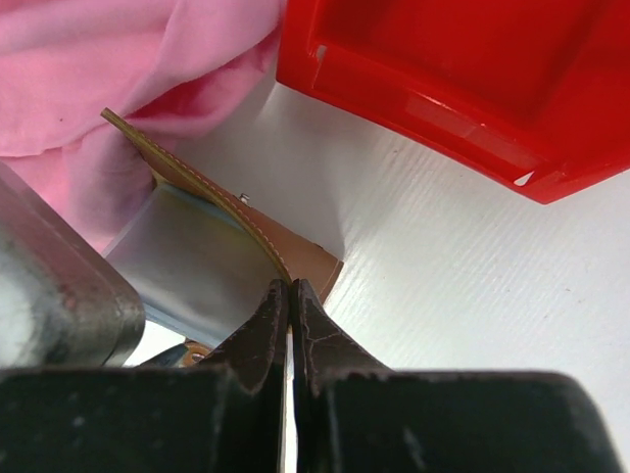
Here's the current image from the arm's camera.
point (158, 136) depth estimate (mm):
188
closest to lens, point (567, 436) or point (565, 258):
point (567, 436)
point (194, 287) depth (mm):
182
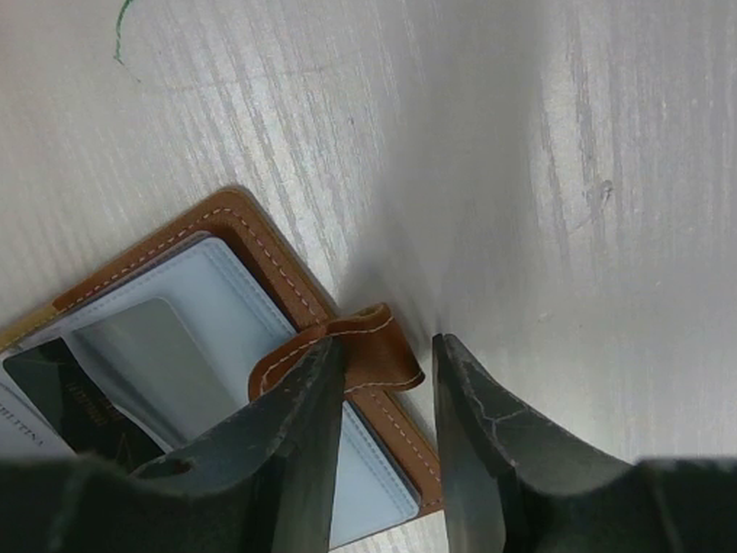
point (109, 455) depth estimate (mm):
173
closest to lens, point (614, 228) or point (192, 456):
point (192, 456)
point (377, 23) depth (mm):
121
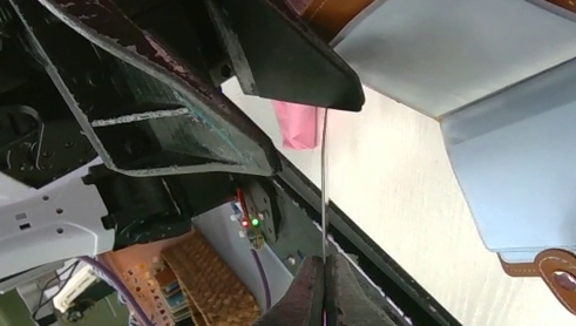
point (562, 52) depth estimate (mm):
154
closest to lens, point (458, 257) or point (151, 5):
point (151, 5)
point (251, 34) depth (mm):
212
